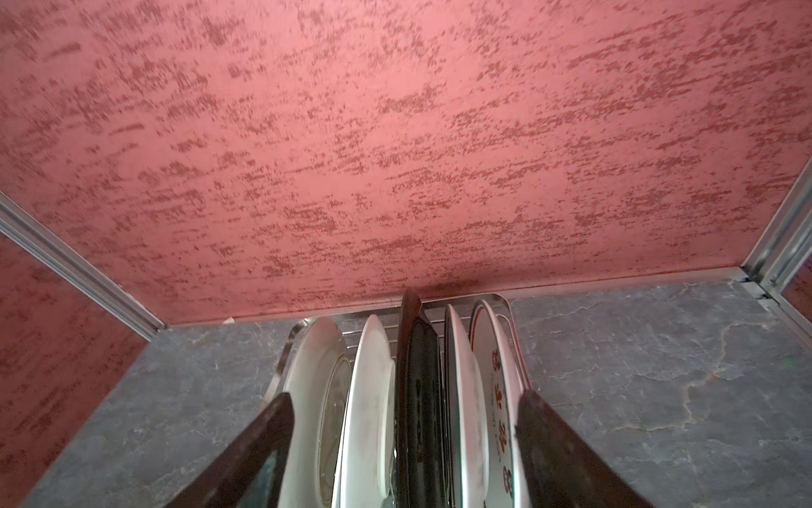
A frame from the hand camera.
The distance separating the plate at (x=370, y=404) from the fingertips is 0.157m.
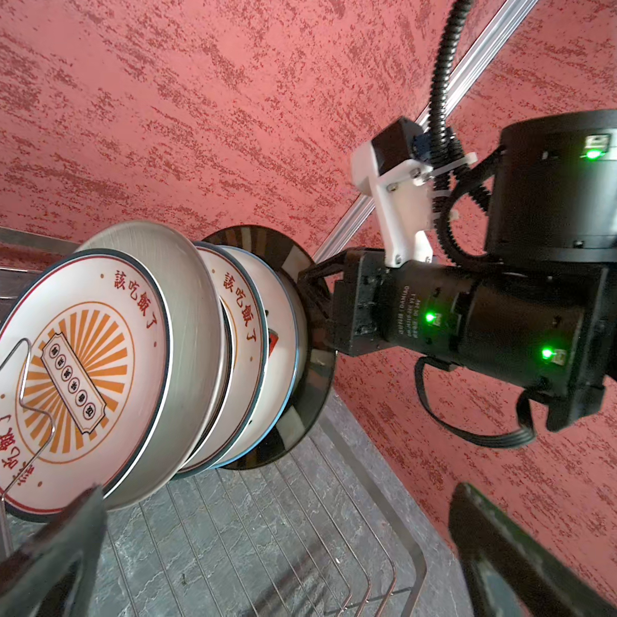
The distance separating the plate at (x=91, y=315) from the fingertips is 0.235m.
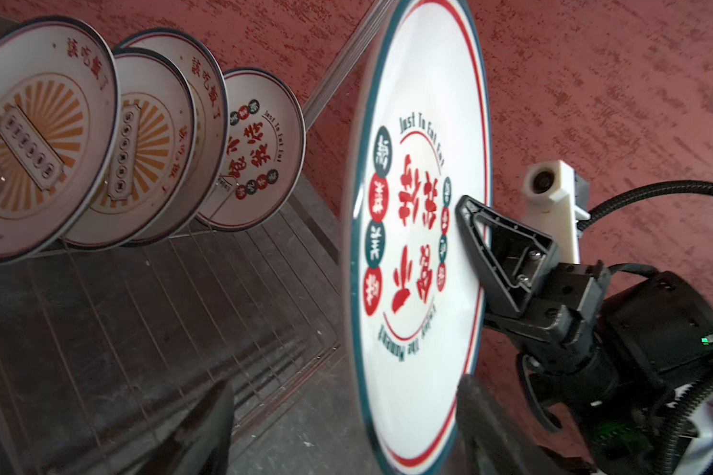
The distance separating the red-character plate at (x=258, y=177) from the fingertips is 0.334m.
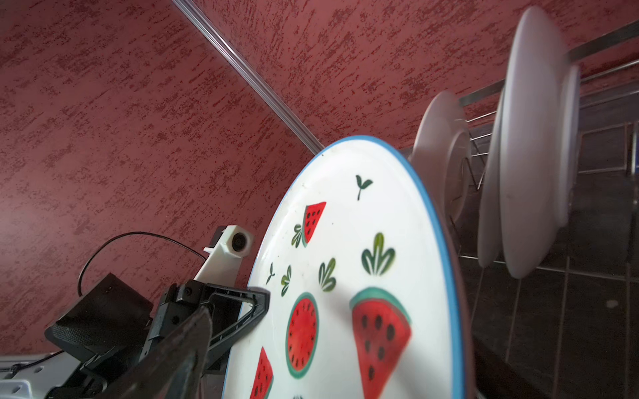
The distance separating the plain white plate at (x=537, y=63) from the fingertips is 0.188m.
